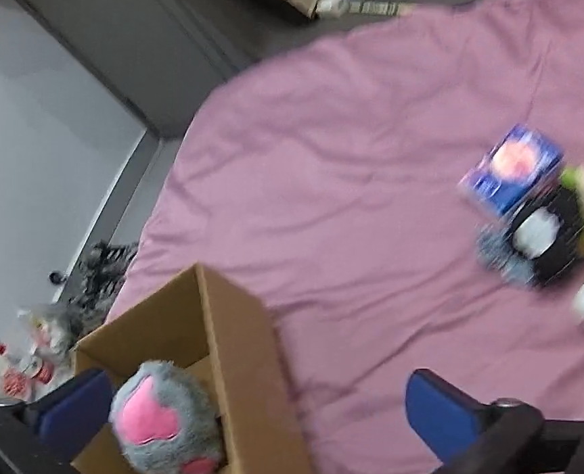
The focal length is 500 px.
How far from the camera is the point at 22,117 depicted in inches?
54.80

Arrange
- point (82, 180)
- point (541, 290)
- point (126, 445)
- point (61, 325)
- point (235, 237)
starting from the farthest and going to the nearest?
point (82, 180)
point (61, 325)
point (235, 237)
point (126, 445)
point (541, 290)

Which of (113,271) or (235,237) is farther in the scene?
(113,271)

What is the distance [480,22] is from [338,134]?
202 mm

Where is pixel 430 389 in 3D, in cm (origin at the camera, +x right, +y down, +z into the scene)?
(3.5, 3.7, 11.7)

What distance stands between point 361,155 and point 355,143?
0.022m

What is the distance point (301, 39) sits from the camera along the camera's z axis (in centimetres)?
77.8

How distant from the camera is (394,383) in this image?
1.103 feet

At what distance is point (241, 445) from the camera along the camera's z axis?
269mm

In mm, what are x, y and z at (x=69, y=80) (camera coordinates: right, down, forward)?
(-744, -538, 1531)

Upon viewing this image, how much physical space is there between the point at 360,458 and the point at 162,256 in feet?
1.154

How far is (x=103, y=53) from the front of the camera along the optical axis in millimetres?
1512

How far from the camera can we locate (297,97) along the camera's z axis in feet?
1.971

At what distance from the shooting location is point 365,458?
31.6 centimetres

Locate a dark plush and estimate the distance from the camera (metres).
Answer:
(541,239), 0.295 metres

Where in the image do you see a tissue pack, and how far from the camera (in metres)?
(511, 168), 0.358 metres

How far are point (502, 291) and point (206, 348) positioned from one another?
261mm

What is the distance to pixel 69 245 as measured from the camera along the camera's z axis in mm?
1520

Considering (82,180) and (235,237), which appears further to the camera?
(82,180)
